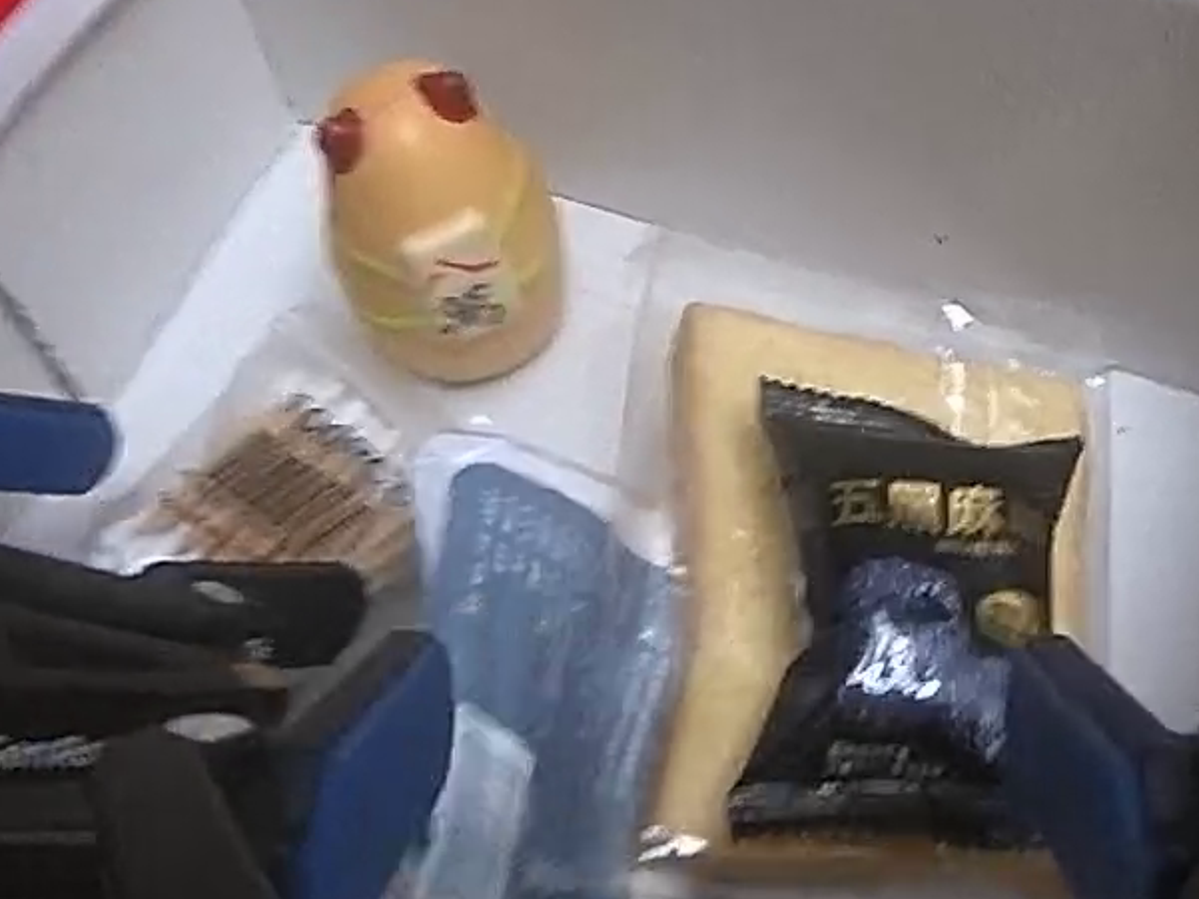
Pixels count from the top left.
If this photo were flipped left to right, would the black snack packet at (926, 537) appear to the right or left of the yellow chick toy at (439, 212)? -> left
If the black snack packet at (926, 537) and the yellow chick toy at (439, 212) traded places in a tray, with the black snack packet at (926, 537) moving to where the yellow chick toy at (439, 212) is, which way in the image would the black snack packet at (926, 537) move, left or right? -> left
